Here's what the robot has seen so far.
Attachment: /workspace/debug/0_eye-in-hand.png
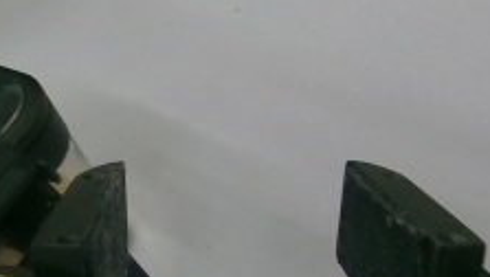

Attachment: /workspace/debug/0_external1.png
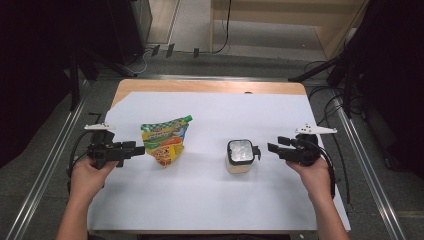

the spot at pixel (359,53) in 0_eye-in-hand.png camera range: 0.249 m
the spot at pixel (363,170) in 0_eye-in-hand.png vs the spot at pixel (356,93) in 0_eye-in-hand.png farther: the spot at pixel (356,93) in 0_eye-in-hand.png
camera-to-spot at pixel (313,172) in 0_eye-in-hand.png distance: 0.208 m
